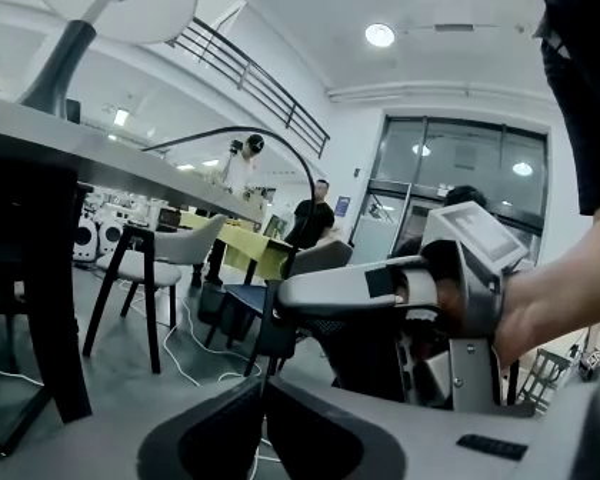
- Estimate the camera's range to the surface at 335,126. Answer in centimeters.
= 522.7
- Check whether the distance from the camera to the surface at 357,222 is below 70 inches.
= no
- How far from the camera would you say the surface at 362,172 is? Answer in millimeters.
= 4659
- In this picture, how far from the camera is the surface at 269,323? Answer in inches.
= 5.6
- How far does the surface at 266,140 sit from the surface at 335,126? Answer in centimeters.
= 228.0
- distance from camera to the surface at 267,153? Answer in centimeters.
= 419.3
